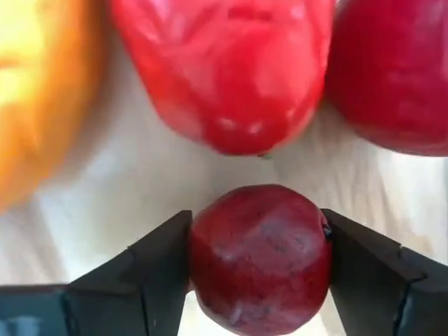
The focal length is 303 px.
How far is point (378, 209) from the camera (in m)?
0.142
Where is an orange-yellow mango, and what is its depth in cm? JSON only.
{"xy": [5, 103], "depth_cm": 6.6}
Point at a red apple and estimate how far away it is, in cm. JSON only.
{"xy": [429, 76], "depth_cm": 8.1}
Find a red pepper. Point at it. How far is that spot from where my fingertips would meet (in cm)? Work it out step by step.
Where the fingertips would meet: at (257, 224), depth ~ 11.0 cm
Red pepper: at (228, 69), depth ~ 7.1 cm
Forward = object depth - fingertip depth = 7.1 - 11.0 = -3.9 cm
Right of the fingertips ~ -1.1 cm
Down from the fingertips ~ -4.3 cm
Total distance = sqrt(forward**2 + right**2 + down**2) = sqrt((-3.9)**2 + (-1.1)**2 + (-4.3)**2) = 5.9 cm
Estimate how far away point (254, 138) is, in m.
0.080
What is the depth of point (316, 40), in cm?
7.6
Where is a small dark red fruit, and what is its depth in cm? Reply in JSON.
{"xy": [259, 257], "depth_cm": 8.4}
